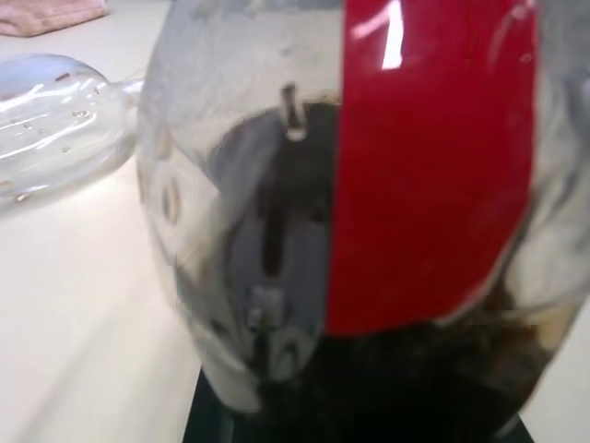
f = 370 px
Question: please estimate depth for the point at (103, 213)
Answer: 0.206 m.

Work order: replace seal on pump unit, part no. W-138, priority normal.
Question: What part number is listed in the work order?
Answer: The part number listed is W-138.

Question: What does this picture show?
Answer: A close-up of a clear, shiny container with a red patch on a white surface, with another clear object lying to the left and some pink fabric in the corner.

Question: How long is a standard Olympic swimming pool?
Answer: 50 metres

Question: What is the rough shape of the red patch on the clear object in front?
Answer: Roughly a tall rectangle

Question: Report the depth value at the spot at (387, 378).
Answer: 0.068 m.

